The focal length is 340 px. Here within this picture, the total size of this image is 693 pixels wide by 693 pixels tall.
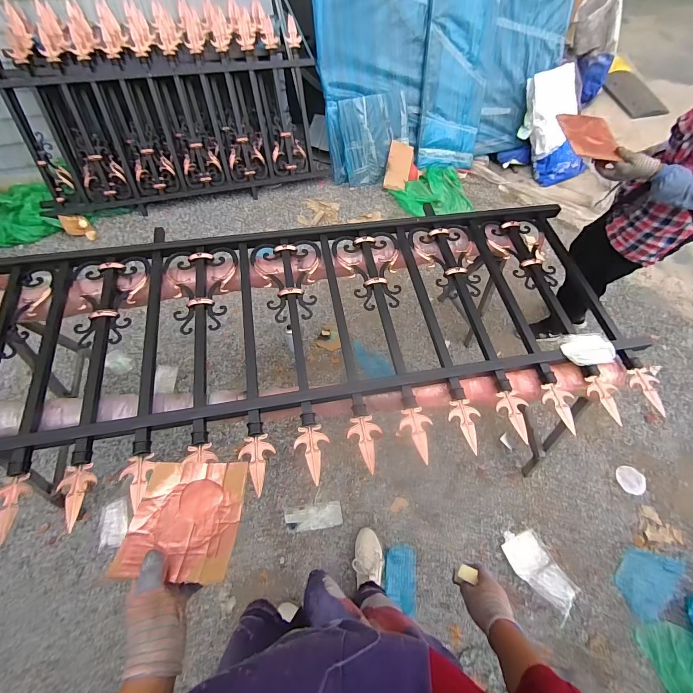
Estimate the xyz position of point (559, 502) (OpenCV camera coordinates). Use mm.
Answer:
(854, 626, 1382)

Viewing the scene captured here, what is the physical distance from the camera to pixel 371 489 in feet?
4.40

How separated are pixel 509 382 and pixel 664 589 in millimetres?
1100

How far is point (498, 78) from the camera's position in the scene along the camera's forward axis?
2.16 metres

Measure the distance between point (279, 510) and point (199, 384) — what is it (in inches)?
26.12

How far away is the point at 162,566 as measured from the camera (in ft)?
1.42

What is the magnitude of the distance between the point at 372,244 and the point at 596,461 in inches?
51.65

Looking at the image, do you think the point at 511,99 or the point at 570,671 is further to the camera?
the point at 511,99

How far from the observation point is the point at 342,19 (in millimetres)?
1849

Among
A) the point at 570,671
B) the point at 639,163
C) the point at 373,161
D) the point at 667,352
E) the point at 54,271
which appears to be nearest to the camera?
the point at 639,163

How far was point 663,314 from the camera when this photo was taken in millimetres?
1912

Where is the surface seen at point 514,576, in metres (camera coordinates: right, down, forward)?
(0.605, 0.827, 1.237)

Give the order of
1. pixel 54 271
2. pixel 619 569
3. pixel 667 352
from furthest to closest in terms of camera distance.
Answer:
1. pixel 667 352
2. pixel 619 569
3. pixel 54 271

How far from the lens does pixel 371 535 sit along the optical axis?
3.961ft

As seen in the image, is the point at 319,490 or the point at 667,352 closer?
the point at 319,490

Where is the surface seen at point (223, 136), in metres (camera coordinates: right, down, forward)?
(-0.724, -1.240, 2.031)

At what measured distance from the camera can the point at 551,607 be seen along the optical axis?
1.20 metres

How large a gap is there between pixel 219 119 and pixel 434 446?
6.988ft

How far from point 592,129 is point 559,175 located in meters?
1.63

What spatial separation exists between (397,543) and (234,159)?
2.19 meters

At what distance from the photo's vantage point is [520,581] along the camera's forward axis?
4.036 feet

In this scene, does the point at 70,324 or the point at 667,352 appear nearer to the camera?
the point at 70,324

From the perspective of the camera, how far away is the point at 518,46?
2096mm
